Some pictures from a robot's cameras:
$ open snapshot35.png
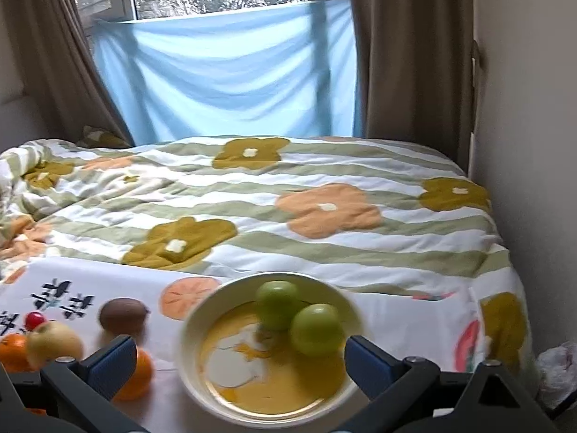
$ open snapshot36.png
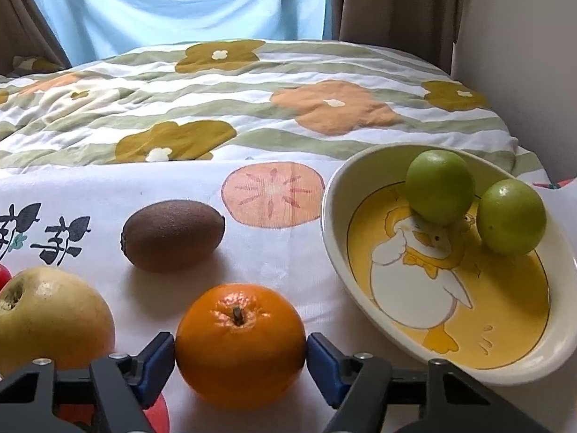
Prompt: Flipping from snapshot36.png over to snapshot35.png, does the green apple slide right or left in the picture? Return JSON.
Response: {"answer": "left"}

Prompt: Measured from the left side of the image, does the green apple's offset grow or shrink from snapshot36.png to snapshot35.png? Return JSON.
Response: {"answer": "shrink"}

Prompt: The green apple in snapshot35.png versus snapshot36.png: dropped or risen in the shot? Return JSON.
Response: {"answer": "dropped"}

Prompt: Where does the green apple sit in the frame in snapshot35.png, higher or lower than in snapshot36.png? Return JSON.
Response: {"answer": "lower"}

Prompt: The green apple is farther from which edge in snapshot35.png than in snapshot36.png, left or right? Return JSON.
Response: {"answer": "right"}

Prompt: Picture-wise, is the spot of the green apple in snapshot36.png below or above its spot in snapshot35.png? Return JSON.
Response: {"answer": "above"}

